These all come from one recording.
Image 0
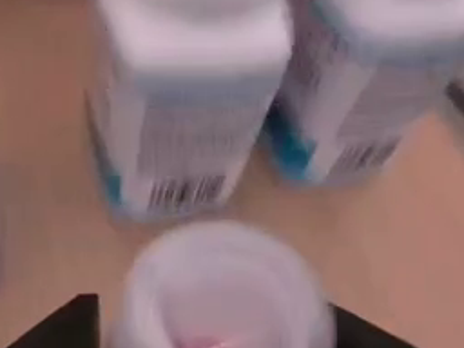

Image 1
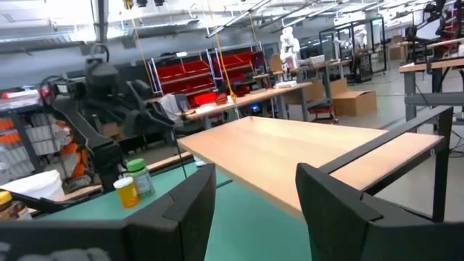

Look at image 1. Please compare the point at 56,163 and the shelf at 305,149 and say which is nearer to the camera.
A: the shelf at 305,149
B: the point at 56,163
A: the shelf at 305,149
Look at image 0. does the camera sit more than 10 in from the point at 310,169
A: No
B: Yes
A: No
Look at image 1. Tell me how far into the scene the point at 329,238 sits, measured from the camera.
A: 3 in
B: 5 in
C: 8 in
A: 3 in
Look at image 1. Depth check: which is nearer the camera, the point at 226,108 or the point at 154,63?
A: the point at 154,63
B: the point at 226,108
B: the point at 226,108
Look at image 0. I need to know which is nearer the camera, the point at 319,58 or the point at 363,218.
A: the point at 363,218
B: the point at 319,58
B: the point at 319,58
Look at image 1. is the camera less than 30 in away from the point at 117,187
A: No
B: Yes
B: Yes
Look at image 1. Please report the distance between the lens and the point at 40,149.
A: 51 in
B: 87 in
B: 87 in
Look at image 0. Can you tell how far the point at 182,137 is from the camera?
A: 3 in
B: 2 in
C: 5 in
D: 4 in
C: 5 in
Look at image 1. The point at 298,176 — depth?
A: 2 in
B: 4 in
B: 4 in
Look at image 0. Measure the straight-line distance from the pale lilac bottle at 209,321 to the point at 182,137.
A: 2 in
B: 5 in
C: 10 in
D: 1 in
A: 2 in
